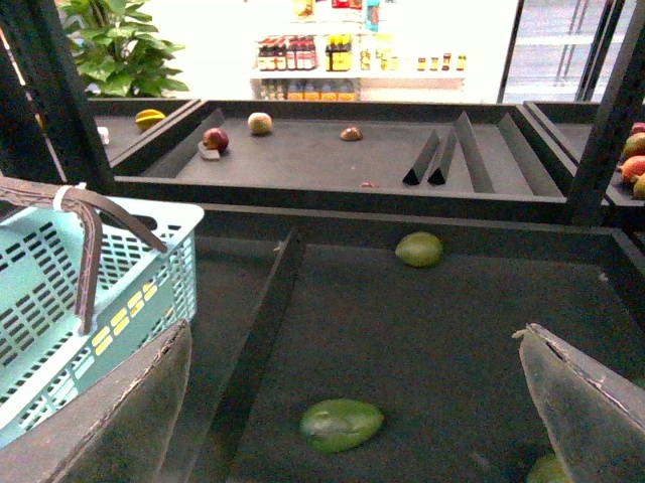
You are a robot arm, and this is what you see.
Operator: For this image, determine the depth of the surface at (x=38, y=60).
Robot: About 30.4 in
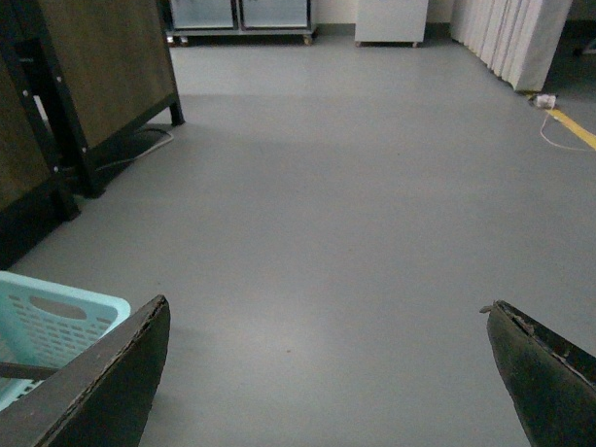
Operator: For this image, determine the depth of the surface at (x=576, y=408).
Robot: About 2.8 in
